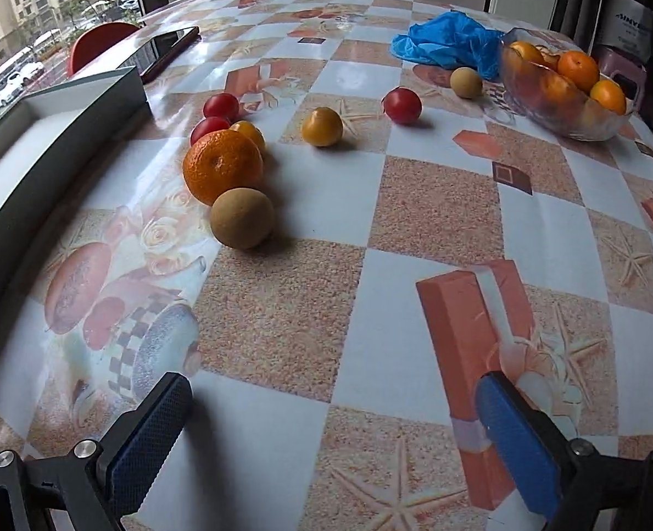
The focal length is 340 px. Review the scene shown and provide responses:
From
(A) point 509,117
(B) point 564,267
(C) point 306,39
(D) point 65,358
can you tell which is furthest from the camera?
(C) point 306,39

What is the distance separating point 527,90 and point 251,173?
0.204 meters

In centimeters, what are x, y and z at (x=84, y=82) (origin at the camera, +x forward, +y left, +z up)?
(22.5, 23.1, 17.7)

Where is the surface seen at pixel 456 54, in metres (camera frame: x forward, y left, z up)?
(0.244, -0.115, 0.190)

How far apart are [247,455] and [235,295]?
63 millimetres

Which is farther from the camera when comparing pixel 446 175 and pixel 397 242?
pixel 446 175

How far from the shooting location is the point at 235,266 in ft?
0.464

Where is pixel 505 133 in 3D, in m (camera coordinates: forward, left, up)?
(0.197, -0.123, 0.093)

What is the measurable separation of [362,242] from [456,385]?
0.233ft

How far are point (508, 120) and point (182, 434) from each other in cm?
27.4

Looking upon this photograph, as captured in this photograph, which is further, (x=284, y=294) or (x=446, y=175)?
(x=446, y=175)

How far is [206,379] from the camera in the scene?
4.48 inches

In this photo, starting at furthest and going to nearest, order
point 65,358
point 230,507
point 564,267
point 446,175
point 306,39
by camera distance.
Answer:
point 306,39
point 446,175
point 564,267
point 65,358
point 230,507

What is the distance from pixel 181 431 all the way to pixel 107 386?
0.146 ft

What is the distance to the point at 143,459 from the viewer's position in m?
0.069

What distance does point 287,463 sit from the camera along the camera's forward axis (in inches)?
3.83

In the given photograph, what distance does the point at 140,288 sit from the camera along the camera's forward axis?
0.137 m

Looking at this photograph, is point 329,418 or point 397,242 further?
point 397,242

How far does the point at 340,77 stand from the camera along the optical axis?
237mm

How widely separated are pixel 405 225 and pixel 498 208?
0.055 m

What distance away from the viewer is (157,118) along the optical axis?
8.61 inches

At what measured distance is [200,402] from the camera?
0.358 ft

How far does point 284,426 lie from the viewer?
0.104 meters
